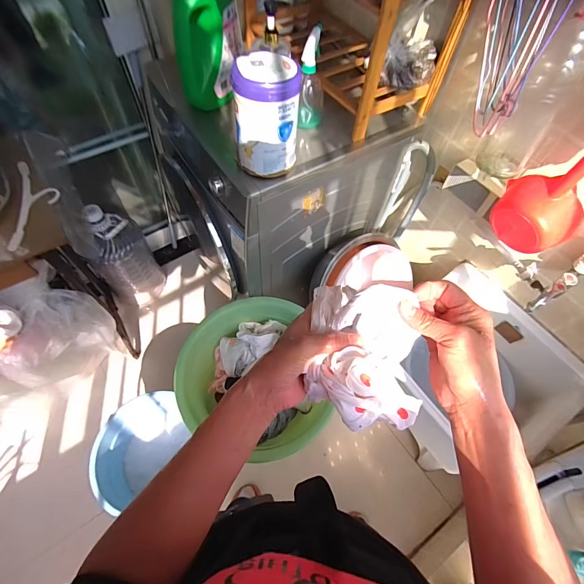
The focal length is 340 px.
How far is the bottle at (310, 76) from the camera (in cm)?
78.9
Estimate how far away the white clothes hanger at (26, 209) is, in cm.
83.1
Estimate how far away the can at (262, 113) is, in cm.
70.7
